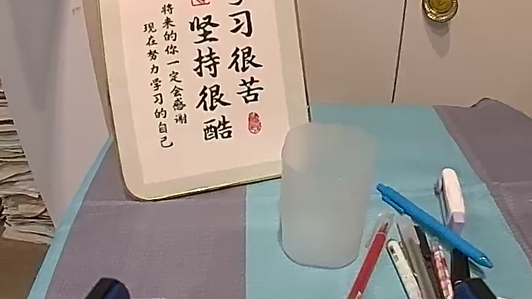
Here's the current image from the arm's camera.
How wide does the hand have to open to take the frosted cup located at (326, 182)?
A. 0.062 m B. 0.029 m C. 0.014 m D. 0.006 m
A.

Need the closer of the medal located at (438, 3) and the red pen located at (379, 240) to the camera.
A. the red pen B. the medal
A.

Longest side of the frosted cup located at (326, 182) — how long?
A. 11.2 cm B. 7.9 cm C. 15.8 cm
A.

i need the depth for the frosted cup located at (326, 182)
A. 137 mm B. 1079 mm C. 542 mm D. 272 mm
D.

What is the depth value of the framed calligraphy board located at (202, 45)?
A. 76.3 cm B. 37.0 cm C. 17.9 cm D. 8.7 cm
B.

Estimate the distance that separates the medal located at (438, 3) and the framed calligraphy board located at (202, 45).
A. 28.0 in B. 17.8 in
B.

